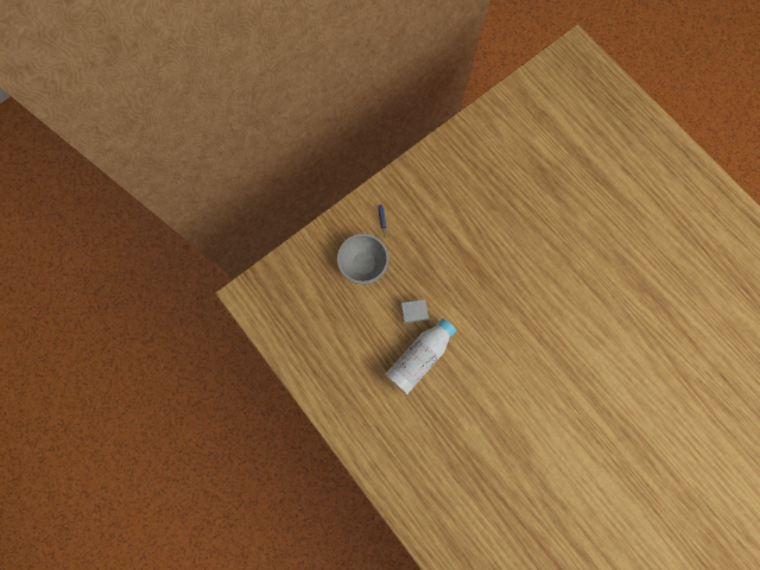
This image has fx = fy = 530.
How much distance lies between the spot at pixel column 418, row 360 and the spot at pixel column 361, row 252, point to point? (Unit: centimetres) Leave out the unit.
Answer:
21.0
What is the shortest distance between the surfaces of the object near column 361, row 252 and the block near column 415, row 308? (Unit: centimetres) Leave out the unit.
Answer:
5.2
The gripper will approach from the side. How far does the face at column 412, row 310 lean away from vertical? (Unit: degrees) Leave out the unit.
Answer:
90
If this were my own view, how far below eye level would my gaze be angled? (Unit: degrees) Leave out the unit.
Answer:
78
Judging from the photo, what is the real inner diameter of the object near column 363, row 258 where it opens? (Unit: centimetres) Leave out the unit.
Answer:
7.6
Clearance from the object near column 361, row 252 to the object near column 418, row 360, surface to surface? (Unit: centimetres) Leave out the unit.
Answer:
11.1
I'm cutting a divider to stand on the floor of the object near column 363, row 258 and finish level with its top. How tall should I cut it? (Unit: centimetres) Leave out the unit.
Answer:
3.0
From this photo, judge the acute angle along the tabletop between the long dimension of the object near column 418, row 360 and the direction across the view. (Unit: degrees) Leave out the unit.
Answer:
48
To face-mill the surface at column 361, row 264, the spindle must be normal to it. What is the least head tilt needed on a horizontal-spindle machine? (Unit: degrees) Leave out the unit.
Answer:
90
